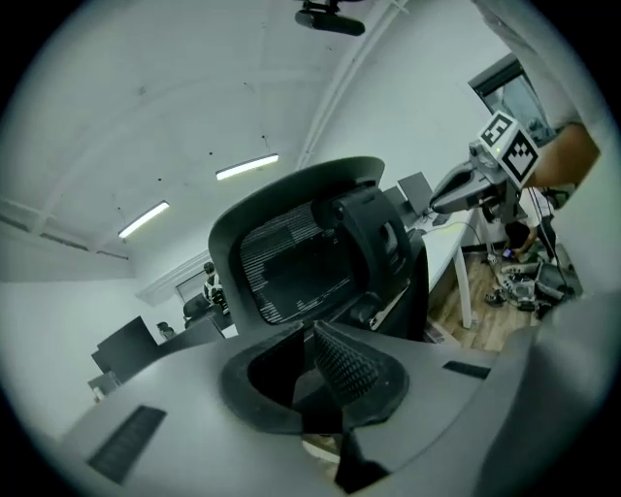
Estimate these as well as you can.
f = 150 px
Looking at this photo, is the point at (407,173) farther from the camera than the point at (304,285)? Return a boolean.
true

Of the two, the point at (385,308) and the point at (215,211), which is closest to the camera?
The point at (385,308) sits closer.

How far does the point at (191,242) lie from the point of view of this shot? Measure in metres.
About 3.03 meters from the camera.

